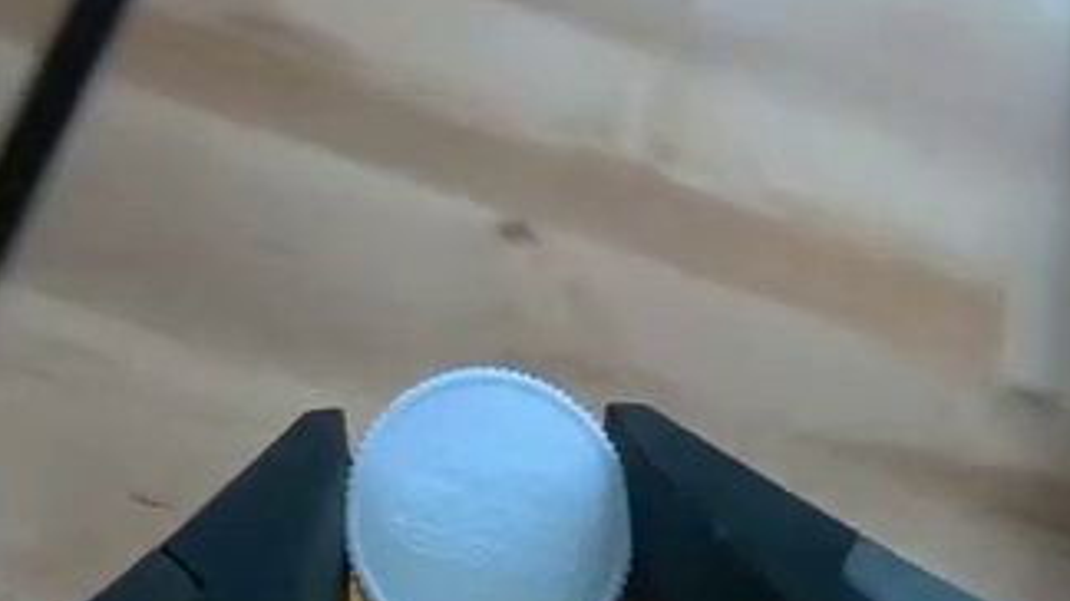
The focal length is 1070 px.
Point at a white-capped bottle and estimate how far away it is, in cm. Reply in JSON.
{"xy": [487, 520], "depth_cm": 9.6}
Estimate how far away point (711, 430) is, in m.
0.20
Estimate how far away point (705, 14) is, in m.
0.23
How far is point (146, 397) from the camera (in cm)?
18.7
